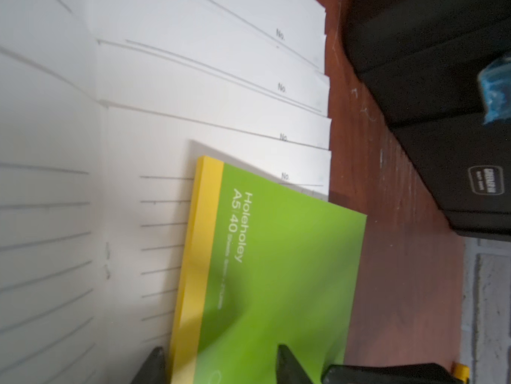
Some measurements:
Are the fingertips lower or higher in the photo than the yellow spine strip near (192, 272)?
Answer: lower
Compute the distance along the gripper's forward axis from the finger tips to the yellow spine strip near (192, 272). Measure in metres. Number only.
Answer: 0.012
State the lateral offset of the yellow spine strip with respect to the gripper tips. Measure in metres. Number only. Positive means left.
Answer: 0.012
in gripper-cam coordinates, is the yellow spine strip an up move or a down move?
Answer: up
